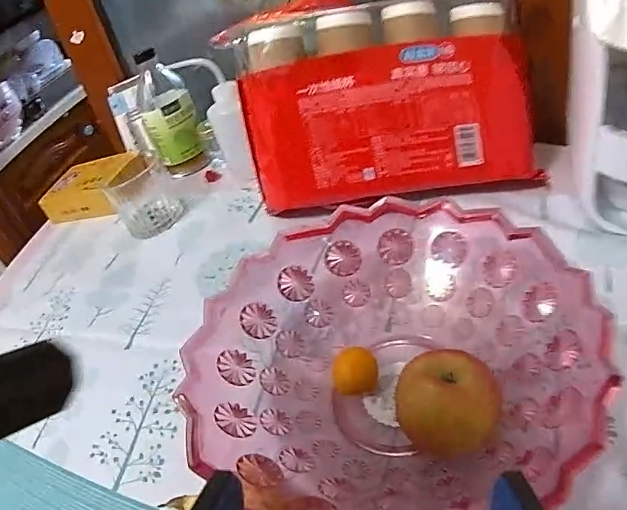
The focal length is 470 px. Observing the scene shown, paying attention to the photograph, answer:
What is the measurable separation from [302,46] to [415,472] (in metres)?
0.394

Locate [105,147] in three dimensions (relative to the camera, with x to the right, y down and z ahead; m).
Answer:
(-0.816, -0.451, 1.686)

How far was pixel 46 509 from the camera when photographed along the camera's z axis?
1.030 ft

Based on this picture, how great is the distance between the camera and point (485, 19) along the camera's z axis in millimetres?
395

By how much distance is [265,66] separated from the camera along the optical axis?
44.2cm

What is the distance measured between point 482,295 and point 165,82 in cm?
51.0

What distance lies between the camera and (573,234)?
39.3 centimetres

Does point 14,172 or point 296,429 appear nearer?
point 296,429

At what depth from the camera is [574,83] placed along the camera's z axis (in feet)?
1.276

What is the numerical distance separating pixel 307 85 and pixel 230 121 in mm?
155

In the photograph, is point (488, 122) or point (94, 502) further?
point (488, 122)

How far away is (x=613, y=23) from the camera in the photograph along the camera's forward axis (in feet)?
0.789

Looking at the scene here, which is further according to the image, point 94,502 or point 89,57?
point 89,57

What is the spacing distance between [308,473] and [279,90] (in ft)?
1.132

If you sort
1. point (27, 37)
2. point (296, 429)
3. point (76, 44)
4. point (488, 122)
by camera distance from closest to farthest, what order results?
point (296, 429), point (488, 122), point (76, 44), point (27, 37)

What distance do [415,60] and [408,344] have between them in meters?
0.265

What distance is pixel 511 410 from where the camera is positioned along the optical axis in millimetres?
264

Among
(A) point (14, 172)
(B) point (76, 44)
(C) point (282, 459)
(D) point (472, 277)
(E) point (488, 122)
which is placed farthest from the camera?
(A) point (14, 172)

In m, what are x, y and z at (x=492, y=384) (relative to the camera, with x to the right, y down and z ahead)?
(0.103, 0.072, 0.247)

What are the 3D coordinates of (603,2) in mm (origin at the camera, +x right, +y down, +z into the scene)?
(183, -185, 239)

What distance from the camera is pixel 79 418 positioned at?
37.9cm

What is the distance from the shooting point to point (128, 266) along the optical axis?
21.14 inches

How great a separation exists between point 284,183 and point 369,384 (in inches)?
9.74
